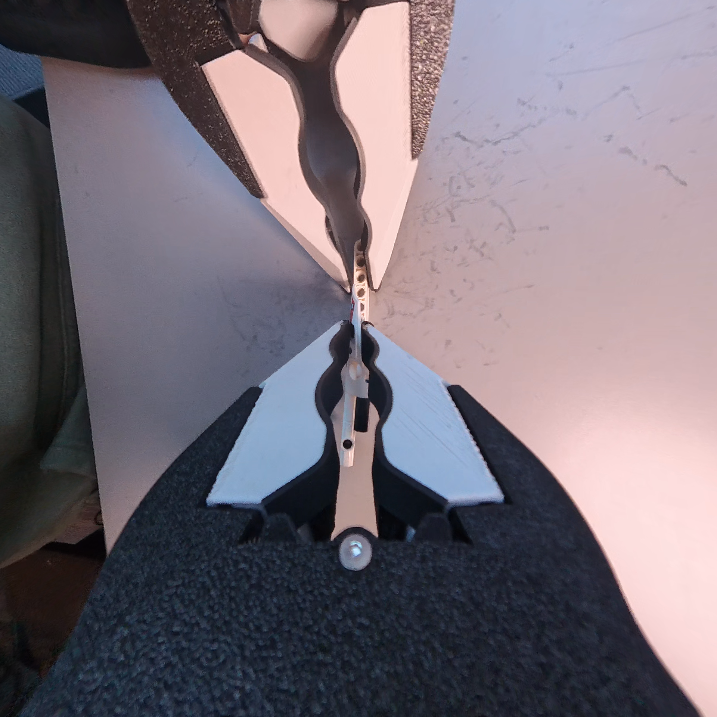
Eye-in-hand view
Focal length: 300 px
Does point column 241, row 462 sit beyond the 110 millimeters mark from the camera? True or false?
false
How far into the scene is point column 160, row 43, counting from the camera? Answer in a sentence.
The distance between the lens and point column 160, row 43 is 8.9 centimeters.
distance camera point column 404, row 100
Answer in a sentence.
Point column 404, row 100 is at a depth of 10.4 centimeters.
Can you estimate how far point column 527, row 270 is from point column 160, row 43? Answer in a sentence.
Taking depth into account, point column 160, row 43 and point column 527, row 270 are 16.6 centimeters apart.
